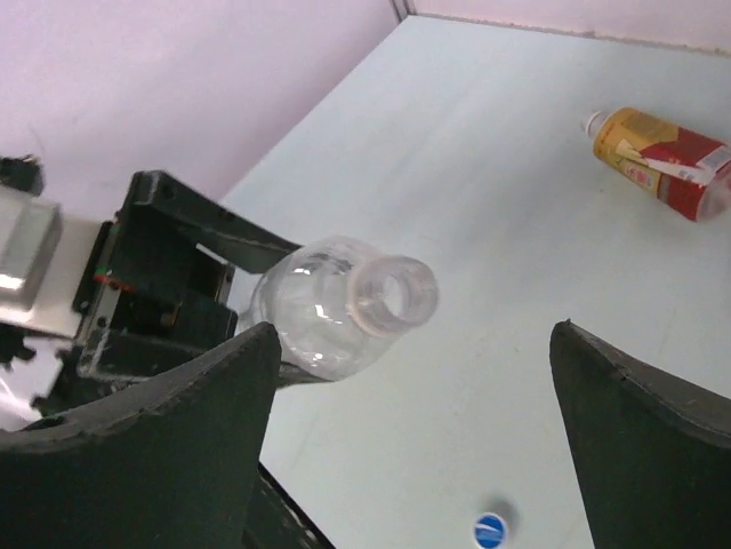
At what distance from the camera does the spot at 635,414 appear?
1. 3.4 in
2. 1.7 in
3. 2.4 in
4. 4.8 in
1
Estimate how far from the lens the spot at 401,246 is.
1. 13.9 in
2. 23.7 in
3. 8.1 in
2
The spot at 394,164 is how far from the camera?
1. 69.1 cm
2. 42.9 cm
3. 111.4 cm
1
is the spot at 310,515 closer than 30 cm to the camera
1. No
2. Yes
1
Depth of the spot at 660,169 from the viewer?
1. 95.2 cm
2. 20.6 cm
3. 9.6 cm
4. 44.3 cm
4
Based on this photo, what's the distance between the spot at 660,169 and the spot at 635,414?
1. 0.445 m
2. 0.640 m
1
